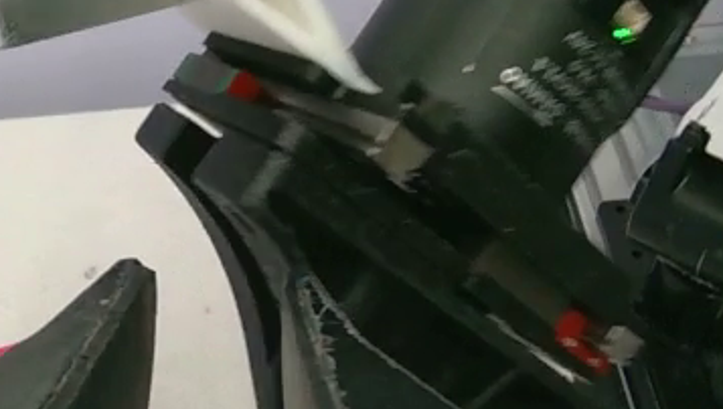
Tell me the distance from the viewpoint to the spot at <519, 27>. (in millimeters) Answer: 171 millimeters
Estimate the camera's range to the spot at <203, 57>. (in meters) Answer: 0.181 meters
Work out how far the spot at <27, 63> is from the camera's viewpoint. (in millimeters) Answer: 752 millimeters
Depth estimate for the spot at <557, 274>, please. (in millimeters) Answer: 174 millimeters
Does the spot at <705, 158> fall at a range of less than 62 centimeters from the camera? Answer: yes
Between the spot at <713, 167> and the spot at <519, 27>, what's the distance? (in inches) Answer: 12.7 inches
